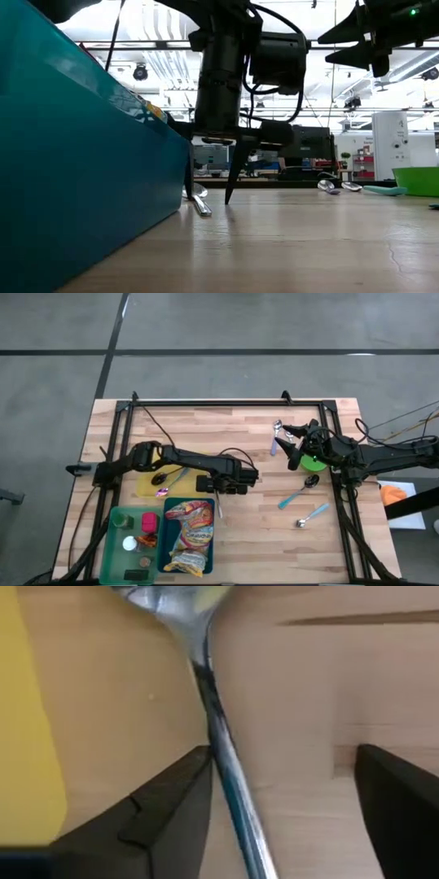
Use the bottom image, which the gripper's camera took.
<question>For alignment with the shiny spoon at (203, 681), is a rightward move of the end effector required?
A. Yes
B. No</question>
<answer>B. No</answer>
